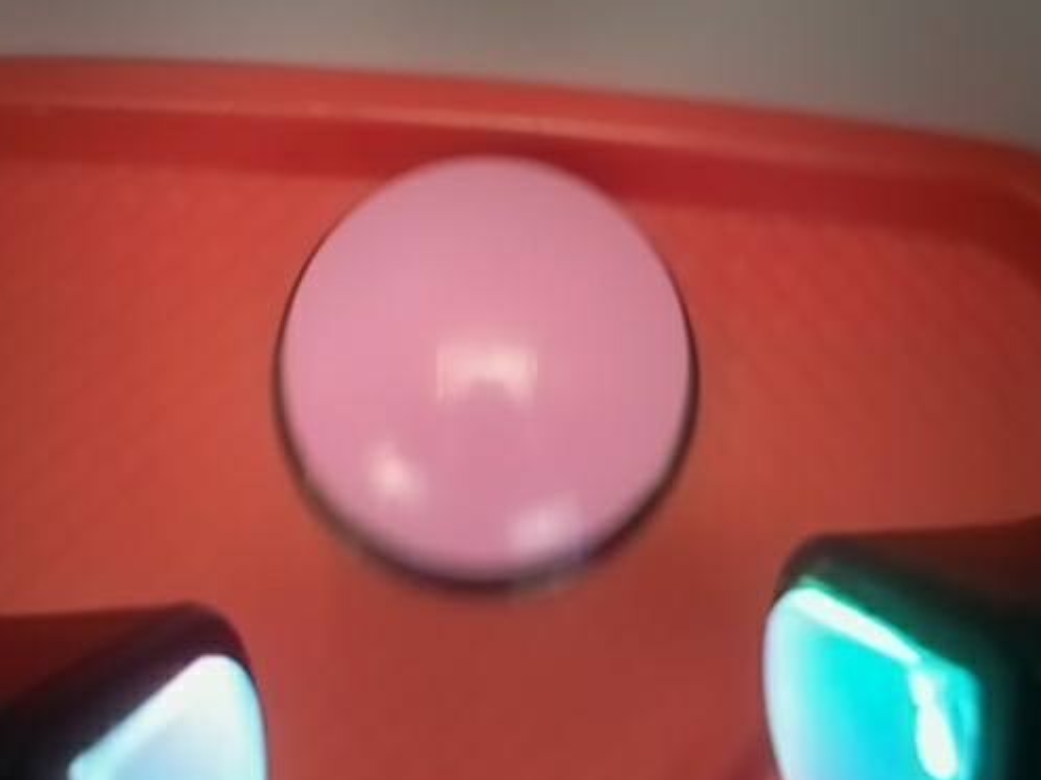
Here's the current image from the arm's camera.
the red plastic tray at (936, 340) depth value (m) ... 0.158
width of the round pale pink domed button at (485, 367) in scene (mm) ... 73
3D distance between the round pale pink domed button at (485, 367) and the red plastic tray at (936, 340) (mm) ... 110
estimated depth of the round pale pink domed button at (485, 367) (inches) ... 4.7
